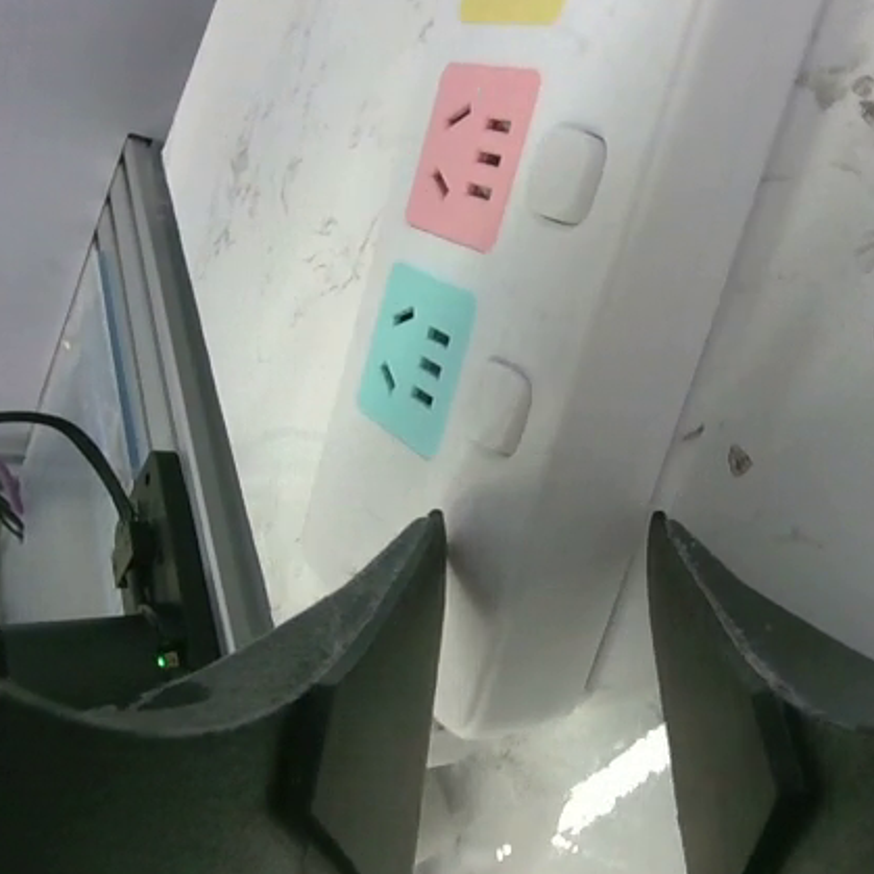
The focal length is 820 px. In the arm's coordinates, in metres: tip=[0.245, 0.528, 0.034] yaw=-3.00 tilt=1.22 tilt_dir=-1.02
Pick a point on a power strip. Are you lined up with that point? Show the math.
Power strip: at (610, 78)
Spot straight below the gripper: (547, 537)
Gap right in the picture ≈ 0.029 m
Gap up in the picture ≈ 0.072 m
Picture right, in the arm's axes = (cos(yaw), sin(yaw)) = (cos(-3.00), sin(-3.00)) = (-0.990, -0.141)
Picture up, in the arm's axes = (-sin(yaw), cos(yaw)) = (0.141, -0.990)
Move = gap right × picture right + gap up × picture up = 0.029 × (-0.990, -0.141) + 0.072 × (0.141, -0.990) = (-0.019, -0.075) m
Target = tip + move = (0.245, 0.528) + (-0.019, -0.075) = (0.226, 0.453) m
Length of the move = √((-0.019)² + (-0.075)²) = 0.077 m
Lined up (within 0.02 m)? 0.077 ≥ 0.02, so no
